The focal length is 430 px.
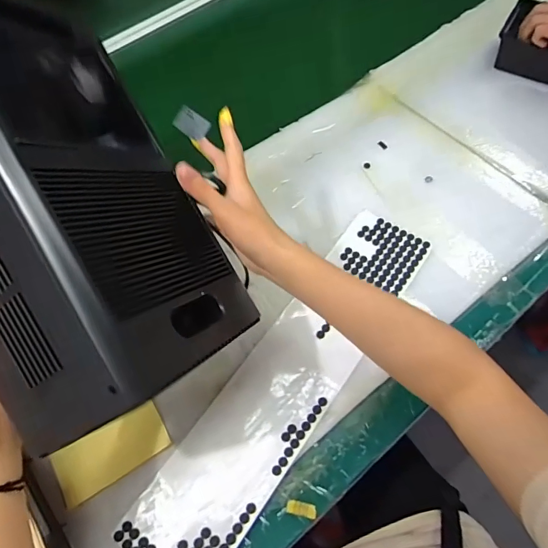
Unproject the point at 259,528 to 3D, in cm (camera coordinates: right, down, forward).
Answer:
(-1.4, 25.7, 43.7)

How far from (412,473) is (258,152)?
1.711 feet

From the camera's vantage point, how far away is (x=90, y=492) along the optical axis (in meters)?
0.445

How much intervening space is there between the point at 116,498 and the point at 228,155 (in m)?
0.369

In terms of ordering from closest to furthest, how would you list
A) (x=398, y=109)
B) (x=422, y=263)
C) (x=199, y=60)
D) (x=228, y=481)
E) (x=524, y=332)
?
(x=228, y=481), (x=422, y=263), (x=199, y=60), (x=398, y=109), (x=524, y=332)

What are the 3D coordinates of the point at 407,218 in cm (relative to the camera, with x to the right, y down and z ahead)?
(18.5, -7.8, 60.0)

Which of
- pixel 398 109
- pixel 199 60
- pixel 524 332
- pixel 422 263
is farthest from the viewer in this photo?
pixel 524 332

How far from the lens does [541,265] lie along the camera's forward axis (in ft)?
1.846

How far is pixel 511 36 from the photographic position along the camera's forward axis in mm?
700

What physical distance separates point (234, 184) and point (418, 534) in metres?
0.478

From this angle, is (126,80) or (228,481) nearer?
(228,481)

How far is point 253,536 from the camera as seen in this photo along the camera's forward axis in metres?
0.433

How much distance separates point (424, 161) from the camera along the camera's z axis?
2.156ft

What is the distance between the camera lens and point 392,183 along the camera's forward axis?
633 millimetres

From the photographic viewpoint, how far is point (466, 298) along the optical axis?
53.3 cm

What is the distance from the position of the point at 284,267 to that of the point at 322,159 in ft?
0.996

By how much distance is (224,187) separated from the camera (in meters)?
0.409

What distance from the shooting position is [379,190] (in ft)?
2.063

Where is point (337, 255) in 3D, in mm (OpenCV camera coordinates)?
(84, -25, 574)

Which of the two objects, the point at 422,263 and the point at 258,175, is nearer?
the point at 422,263

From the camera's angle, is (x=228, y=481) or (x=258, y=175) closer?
(x=228, y=481)

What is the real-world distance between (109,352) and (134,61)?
512 mm

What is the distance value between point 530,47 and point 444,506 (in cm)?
70.0
